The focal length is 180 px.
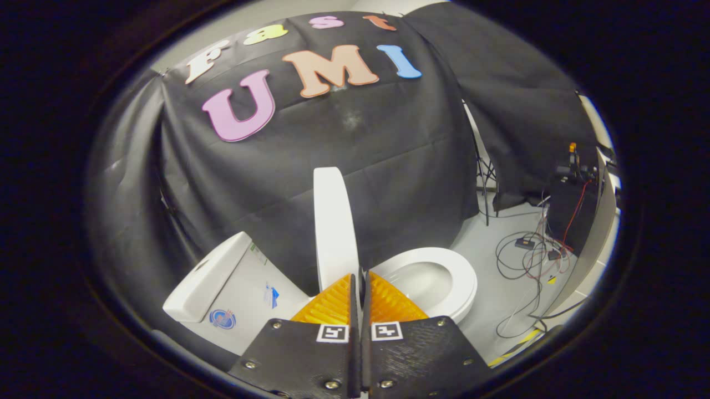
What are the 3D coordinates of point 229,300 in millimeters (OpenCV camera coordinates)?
(-205, 171, 194)

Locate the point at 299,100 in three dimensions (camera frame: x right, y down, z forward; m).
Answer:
(-0.229, -0.465, 0.554)

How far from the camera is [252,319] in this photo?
0.209m

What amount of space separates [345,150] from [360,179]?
5.62 inches

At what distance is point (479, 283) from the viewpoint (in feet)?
2.119

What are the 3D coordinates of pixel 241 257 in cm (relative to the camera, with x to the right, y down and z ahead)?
(-24.9, 12.3, 31.3)

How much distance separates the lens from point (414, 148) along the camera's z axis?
0.729 m

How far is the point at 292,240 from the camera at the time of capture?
2.318 feet

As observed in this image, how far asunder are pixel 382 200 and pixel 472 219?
85.8cm

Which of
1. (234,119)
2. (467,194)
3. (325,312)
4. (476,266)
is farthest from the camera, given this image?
(467,194)

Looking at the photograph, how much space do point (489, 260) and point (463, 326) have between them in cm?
44.4

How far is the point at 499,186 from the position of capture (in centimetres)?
99.0

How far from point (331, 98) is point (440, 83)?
606mm

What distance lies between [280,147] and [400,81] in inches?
25.15

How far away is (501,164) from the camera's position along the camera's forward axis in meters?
0.887

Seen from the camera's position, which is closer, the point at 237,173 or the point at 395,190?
the point at 237,173

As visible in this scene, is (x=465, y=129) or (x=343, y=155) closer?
(x=343, y=155)

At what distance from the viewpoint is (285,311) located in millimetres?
315

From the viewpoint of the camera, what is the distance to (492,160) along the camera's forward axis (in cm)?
92.6

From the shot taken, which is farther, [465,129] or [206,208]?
[465,129]

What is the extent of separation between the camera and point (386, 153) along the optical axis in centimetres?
70.7

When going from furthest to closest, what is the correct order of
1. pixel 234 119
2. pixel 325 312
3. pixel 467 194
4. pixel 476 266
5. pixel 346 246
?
pixel 467 194, pixel 476 266, pixel 234 119, pixel 346 246, pixel 325 312

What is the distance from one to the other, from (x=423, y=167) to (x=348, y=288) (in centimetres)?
76.0
